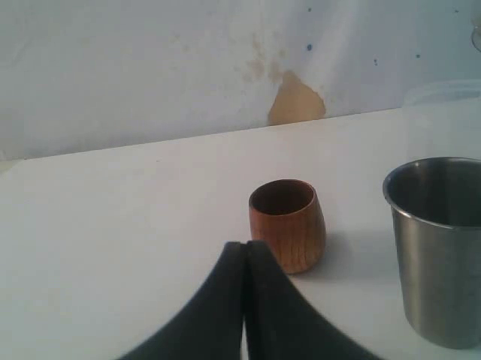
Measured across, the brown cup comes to 0.07 m.
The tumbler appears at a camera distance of 0.22 m.
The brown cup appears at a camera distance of 0.32 m.
